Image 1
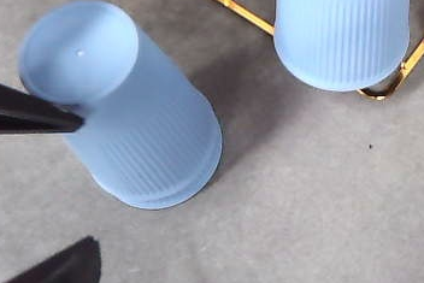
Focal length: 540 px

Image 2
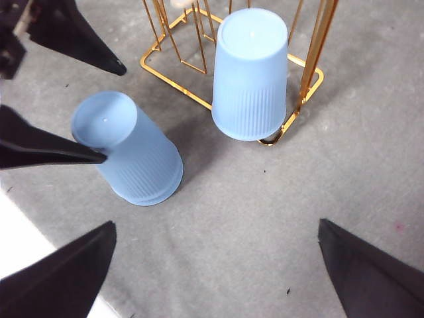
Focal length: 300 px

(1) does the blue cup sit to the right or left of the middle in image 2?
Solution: Left
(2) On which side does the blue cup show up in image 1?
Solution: Left
